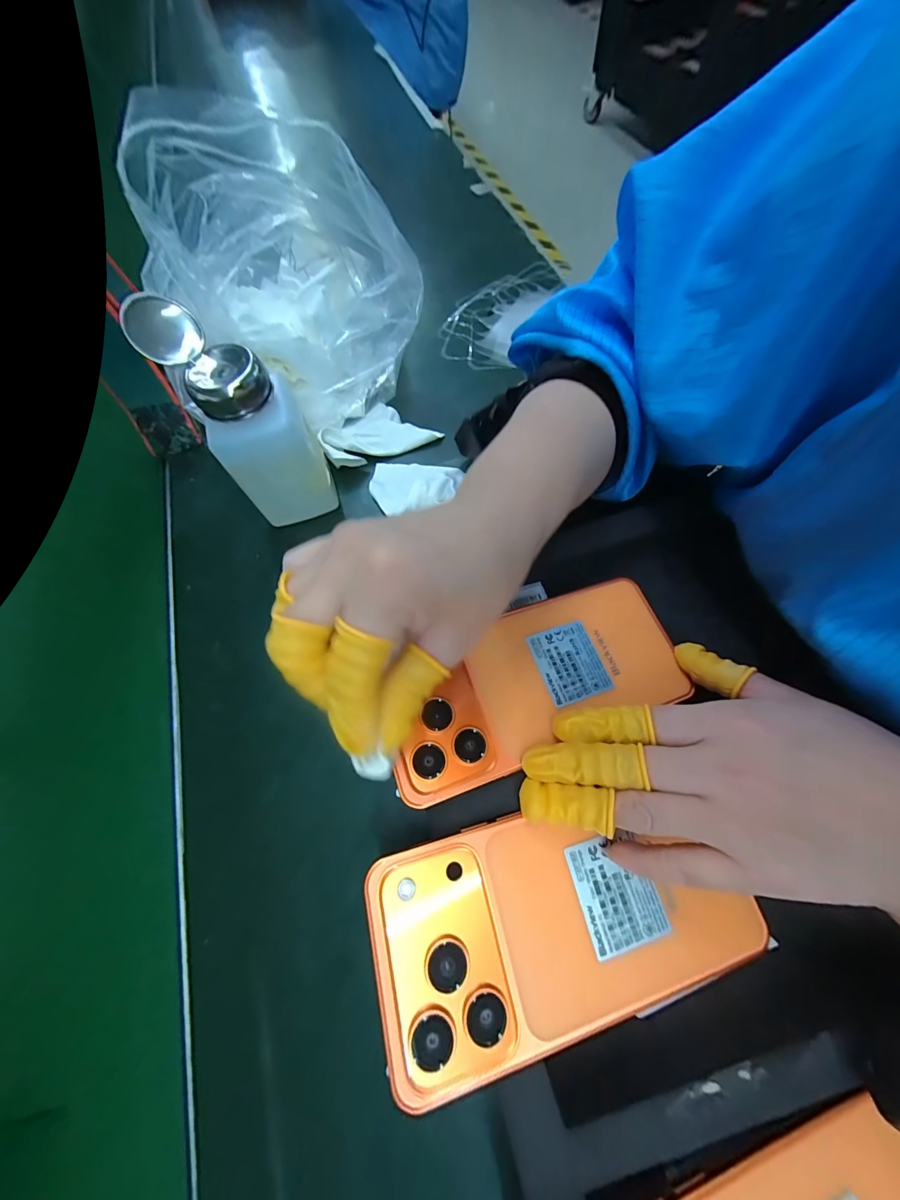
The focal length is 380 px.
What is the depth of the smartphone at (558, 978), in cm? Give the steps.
Edge pixels: (388, 1075), (757, 903)
Physical size across the line of sight ≈ 17.2 cm
Size in the image = √((757 − 388)² + (1075 − 903)²) = 407 px
Distance = focal length × physical size ÷ size in the image = 380 × 17.2 ÷ 407 = 16.1 cm
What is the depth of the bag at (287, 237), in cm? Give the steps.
Edge pixels: (125, 111), (407, 347)
Physical size across the line of sight ≈ 25.9 cm
Size in the image = √((407 − 125)² + (347 − 111)²) = 368 px
Distance = focal length × physical size ÷ size in the image = 380 × 25.9 ÷ 368 = 26.7 cm
